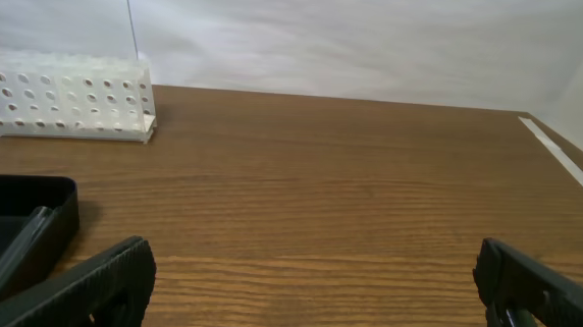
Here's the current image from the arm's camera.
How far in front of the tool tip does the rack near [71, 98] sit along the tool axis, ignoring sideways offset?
283 mm
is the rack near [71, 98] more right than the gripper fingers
nope
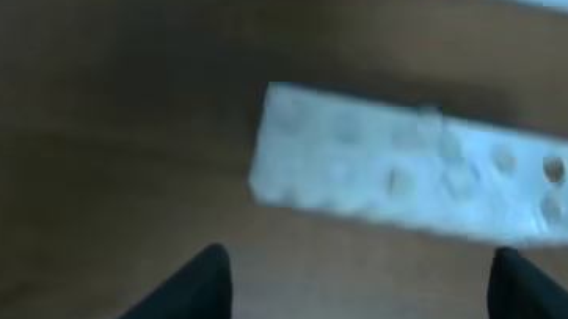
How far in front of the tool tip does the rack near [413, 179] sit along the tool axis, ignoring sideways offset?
152 mm
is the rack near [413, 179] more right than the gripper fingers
yep
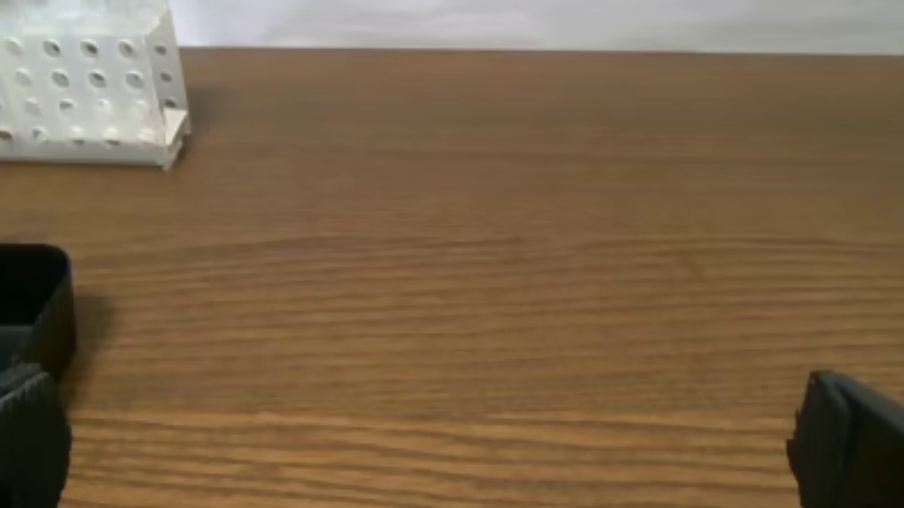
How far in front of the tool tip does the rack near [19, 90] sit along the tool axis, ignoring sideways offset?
317 mm
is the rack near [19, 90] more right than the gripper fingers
nope
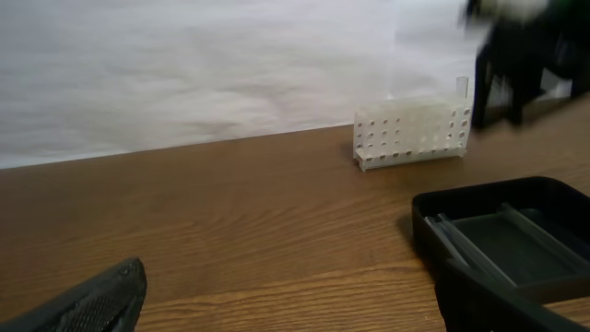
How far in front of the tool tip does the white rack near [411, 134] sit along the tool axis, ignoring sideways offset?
375 mm
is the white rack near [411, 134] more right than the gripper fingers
yep
